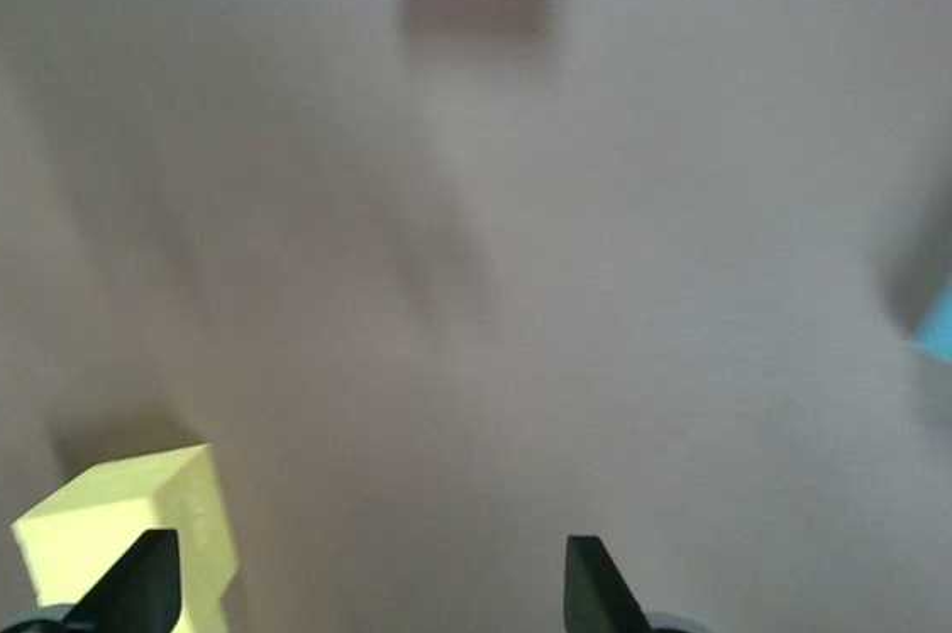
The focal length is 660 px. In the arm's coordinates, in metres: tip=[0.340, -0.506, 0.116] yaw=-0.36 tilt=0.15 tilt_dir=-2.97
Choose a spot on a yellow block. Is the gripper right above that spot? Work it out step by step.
Yellow block: at (73, 537)
Where the gripper would land: (429, 417)
Error right in the picture ≈ -0.133 m
Error up in the picture ≈ -0.034 m
Picture right, in the arm's axes = (cos(yaw), sin(yaw)) = (cos(-0.36), sin(-0.36)) = (0.936, -0.352)
Picture up, in the arm's axes = (-sin(yaw), cos(yaw)) = (0.352, 0.936)
Move = error right × picture right + error up × picture up = -0.133 × (0.936, -0.352) + (-0.034) × (0.352, 0.936) = (-0.136, 0.015) m
New position = tip + move = (0.340, -0.506) + (-0.136, 0.015) = (0.204, -0.491) m
Length of the move = √((-0.136)² + 0.015²) = 0.137 m
Lined up (within 0.02 m)? 0.137 ≥ 0.02, so no
